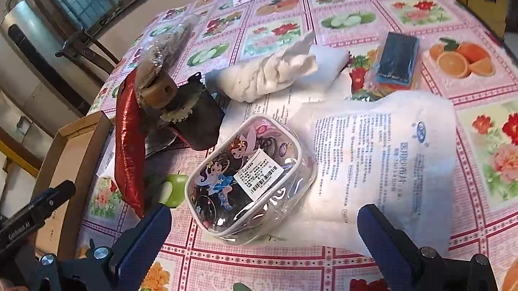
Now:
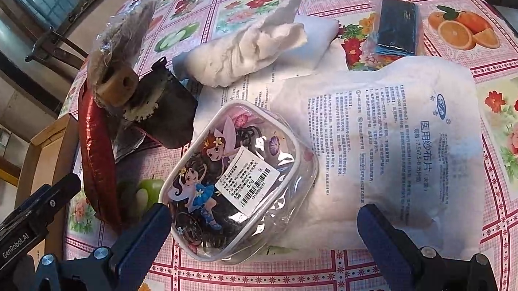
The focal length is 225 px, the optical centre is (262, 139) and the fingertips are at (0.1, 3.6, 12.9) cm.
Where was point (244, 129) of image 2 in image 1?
[264, 139]
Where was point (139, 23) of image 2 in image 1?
[180, 41]
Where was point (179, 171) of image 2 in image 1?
[207, 164]
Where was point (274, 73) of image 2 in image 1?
[290, 94]
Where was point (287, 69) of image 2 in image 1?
[301, 91]
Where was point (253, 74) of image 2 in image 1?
[273, 93]
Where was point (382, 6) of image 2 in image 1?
[386, 40]
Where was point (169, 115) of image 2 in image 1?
[199, 122]
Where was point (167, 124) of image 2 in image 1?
[197, 128]
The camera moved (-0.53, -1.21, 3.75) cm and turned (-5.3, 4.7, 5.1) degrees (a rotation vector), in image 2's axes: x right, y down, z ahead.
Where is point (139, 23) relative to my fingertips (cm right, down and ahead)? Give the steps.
Same point in image 1: (180, 41)
Lens distortion: too large to triangulate
Depth: about 13.7 cm
Right of the camera: about -9.5 cm
Down from the camera: about -9.0 cm
From the fingertips = (right, down, depth) - fingertips = (-9.5, -9.0, 13.7) - (0.1, 3.6, 12.9) = (-9.6, -12.6, 0.8) cm
Would the fingertips close on that exact spot? no
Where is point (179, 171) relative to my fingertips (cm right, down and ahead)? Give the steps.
Same point in image 1: (207, 164)
Lens distortion: small
With the camera's turn undone = (207, 164) rotated by (5.3, -4.7, -5.1) degrees = (189, 149)
Shift in y = 149 - 171 = -22 px
Pixels from centre = 149 - 139 = 10 px
Depth = (focal length * move down - pixels from centre * move ahead) / shift = (225 * (-1.21) - 10 * 3.75) / (-22) = (-272.25 - 37.5) / (-22) = -309.75 / (-22) = 14.1 cm
Right of the camera: about -5.5 cm
Down from the camera: about 2.2 cm
From the fingertips = (right, down, depth) - fingertips = (-5.5, 2.2, 14.1) - (0.1, 3.6, 12.9) = (-5.6, -1.4, 1.2) cm
Would the fingertips close on that exact spot? no
